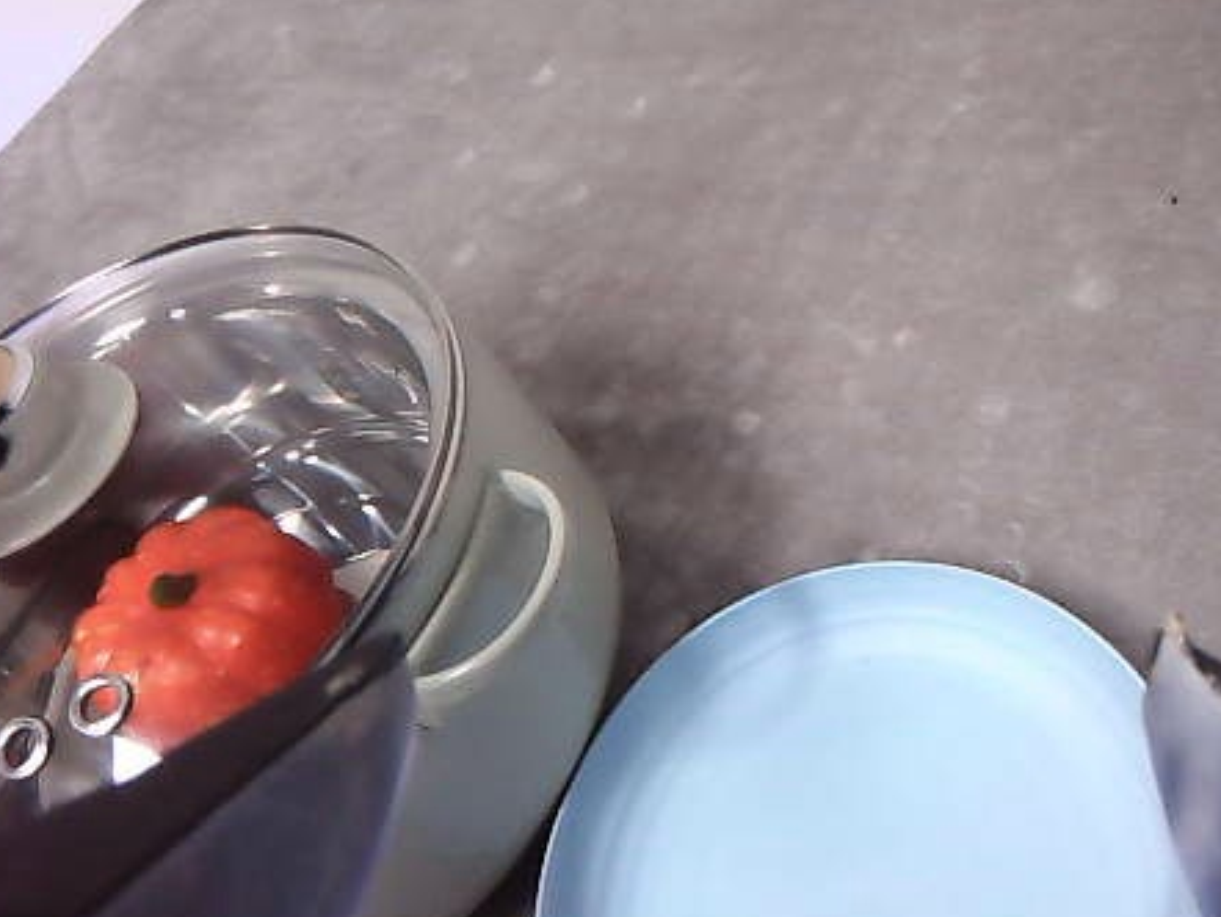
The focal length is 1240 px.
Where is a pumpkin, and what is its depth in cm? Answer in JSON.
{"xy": [222, 606], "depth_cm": 38.7}
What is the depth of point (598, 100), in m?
0.674
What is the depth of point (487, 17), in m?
0.764
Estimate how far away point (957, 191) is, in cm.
54.5
